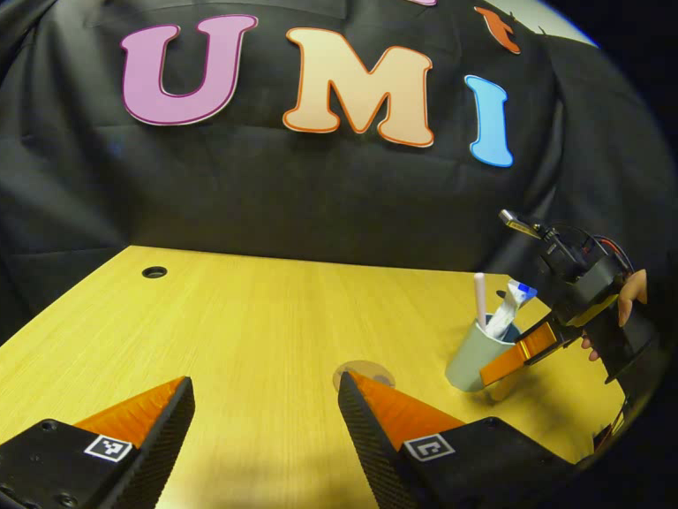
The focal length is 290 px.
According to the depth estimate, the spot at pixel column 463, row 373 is 30.9 cm from the camera.
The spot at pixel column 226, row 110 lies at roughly 44.9 cm from the camera.
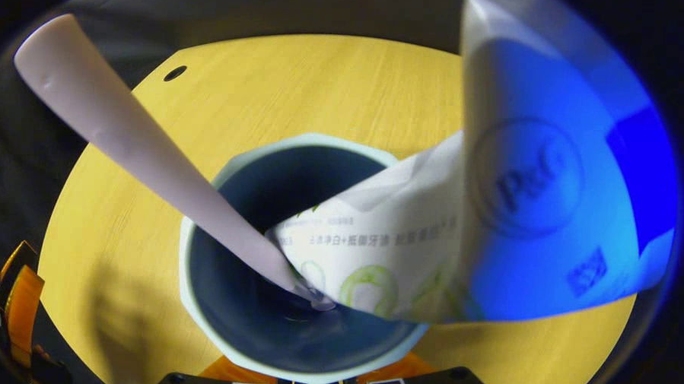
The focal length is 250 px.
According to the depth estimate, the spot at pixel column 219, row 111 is 27.1 cm from the camera.
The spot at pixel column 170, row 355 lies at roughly 14.2 cm from the camera.
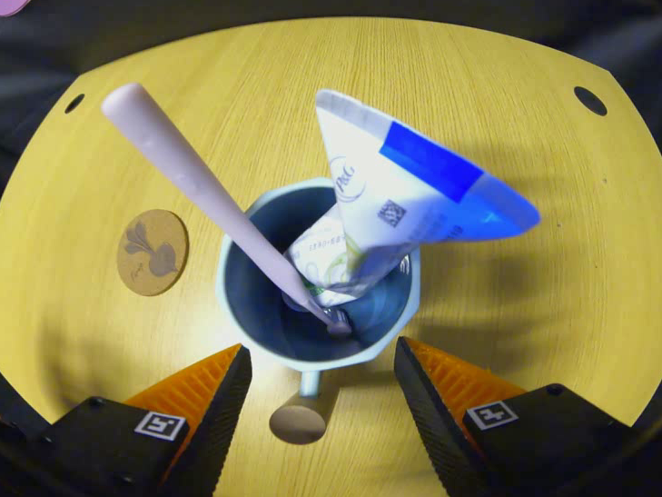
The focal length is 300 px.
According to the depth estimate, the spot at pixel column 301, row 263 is 11.0 cm from the camera.
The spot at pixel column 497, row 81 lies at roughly 23.7 cm from the camera.
